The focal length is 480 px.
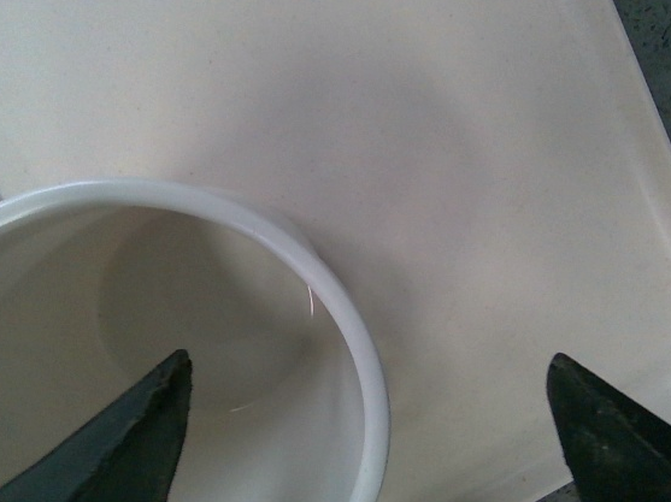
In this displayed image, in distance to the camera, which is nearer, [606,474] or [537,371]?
[606,474]

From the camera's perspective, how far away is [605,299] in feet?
0.607

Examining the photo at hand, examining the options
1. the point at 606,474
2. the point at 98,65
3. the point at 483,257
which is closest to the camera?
the point at 606,474

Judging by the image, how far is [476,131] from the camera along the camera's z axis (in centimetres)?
17.0

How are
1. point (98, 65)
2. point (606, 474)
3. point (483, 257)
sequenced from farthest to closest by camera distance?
1. point (483, 257)
2. point (98, 65)
3. point (606, 474)

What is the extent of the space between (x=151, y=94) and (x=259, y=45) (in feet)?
0.127

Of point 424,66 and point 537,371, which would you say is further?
point 537,371

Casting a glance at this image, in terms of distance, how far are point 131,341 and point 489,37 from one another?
0.161 metres

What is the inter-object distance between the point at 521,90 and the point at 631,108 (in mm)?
42

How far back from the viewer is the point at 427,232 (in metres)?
0.173

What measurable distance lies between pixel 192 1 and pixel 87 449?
0.138m

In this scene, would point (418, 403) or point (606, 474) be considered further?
point (418, 403)

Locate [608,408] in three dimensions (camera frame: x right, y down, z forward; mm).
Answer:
(46, 27, 81)

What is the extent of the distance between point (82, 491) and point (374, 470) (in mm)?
47

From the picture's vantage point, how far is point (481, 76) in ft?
0.548

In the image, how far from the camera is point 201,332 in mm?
167

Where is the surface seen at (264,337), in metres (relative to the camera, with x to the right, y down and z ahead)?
(-0.025, 0.031, 0.170)

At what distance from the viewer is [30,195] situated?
0.079 meters

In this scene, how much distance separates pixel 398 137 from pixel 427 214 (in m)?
0.029

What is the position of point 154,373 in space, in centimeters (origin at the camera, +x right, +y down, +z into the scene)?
(-3.3, 2.3, 8.7)

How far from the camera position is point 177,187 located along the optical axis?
3.15 inches

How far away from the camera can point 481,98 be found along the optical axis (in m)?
0.168

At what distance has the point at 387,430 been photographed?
0.085 m
